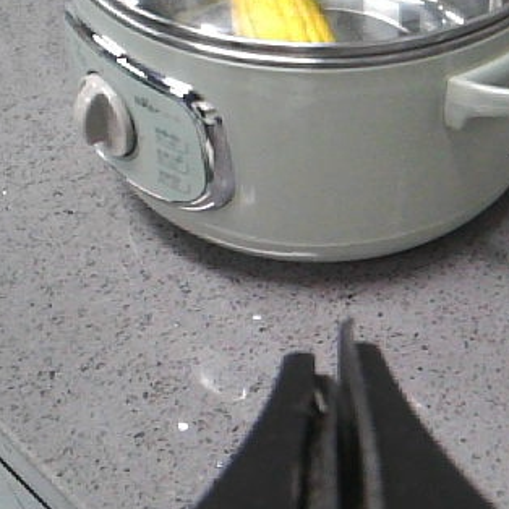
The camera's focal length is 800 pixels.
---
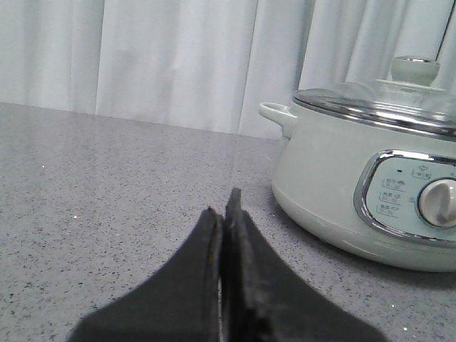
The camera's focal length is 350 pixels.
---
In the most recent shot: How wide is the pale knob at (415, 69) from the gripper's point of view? 2.5 centimetres
